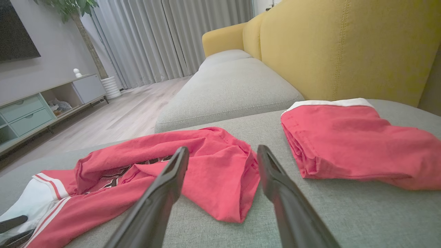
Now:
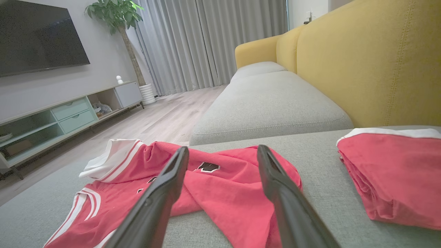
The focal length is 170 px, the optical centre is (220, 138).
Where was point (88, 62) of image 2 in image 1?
[38, 55]
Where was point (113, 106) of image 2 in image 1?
[73, 103]
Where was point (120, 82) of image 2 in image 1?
[78, 75]
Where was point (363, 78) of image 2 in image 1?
[313, 59]
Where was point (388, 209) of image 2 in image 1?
[314, 166]
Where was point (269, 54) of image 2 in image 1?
[236, 42]
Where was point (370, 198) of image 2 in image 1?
[301, 160]
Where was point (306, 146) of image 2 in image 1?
[258, 123]
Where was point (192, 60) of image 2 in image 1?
[158, 50]
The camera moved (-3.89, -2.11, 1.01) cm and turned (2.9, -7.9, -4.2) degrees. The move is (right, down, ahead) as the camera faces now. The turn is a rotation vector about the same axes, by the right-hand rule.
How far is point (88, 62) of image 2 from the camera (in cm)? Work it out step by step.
In image 1: (38, 55)
Lens distortion: too large to triangulate
Estimated depth ≈ 227.7 cm
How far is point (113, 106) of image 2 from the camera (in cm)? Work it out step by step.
In image 1: (73, 103)
Lens distortion: small
Corrected for the turn = (73, 103) rotated by (-2.9, 7.9, 4.2) degrees = (113, 106)
Disparity in x = 113 − 113 = 0 px, too small to triangulate
Estimated depth ≈ 250.6 cm
